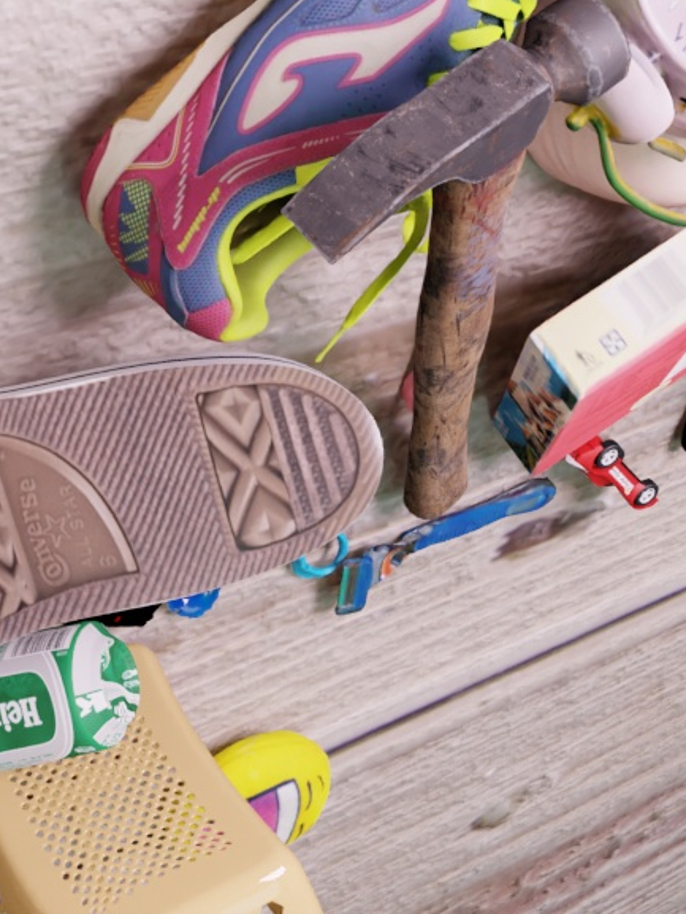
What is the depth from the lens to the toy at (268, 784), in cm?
77.3
